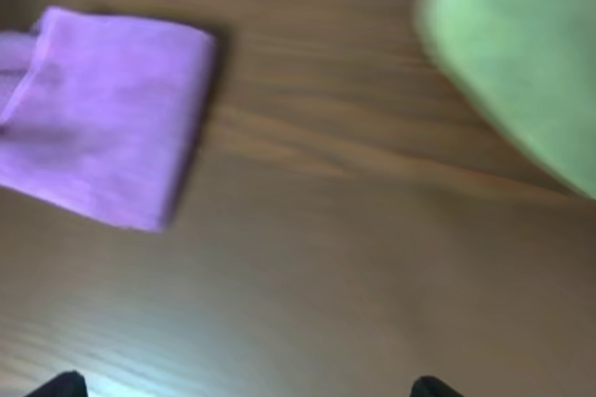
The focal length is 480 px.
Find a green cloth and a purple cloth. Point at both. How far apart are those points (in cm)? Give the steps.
Green cloth: at (577, 53), depth ≈ 27.8 cm
Purple cloth: at (77, 108), depth ≈ 31.1 cm
Difference across the image ≈ 30.6 cm
Depth difference = 31.1 − 27.8 = 3.3 cm
Distance = √(difference across the image² + depth difference²) = √(30.6² + 3.3²) = 30.8 cm
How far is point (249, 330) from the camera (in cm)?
31.2
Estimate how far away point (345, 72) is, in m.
0.32
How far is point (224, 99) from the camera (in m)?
0.33
